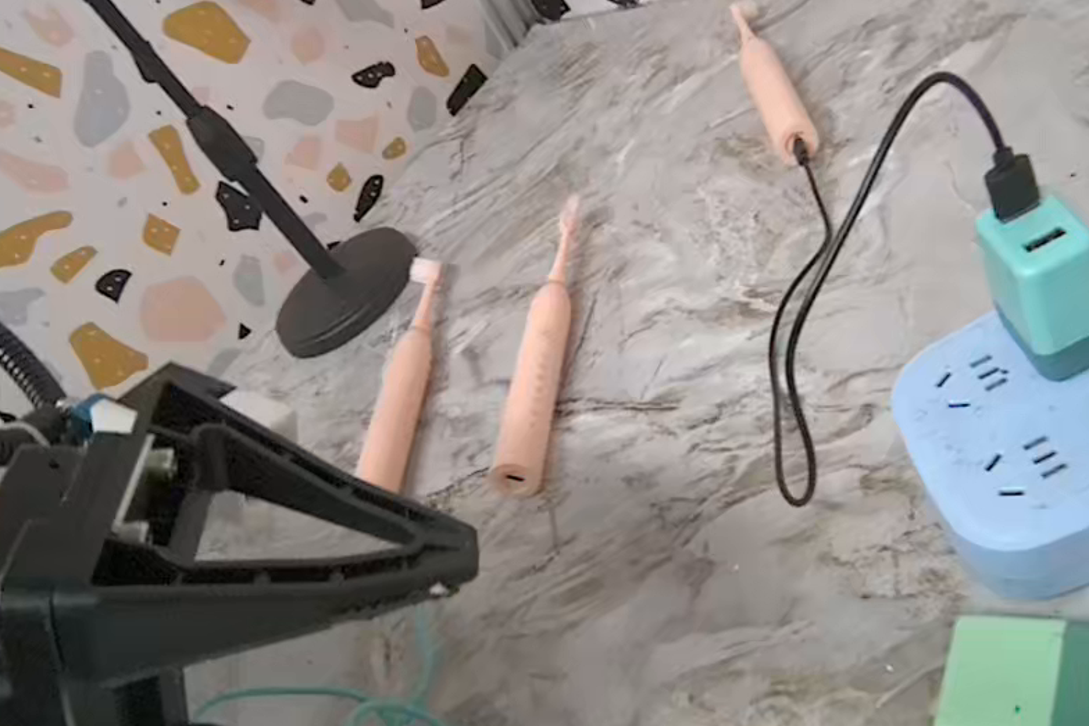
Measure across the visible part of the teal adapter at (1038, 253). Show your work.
Real size ≈ 7.0 cm
Edges: (1007, 149), (1075, 373)
Size in the image = √((1075 − 1007)² + (373 − 149)²) = 234 px
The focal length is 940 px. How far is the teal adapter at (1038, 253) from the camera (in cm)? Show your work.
Depth = focal length × real size ÷ size in the image = 940 × 7.0 ÷ 234 = 28.1 cm
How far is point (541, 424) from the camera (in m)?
0.45
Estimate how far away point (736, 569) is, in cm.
36.1
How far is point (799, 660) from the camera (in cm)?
32.3
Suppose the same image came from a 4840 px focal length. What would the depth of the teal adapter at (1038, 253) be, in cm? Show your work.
Depth = focal length × real size ÷ size in the image = 4840 × 7.0 ÷ 234 = 144.8 cm
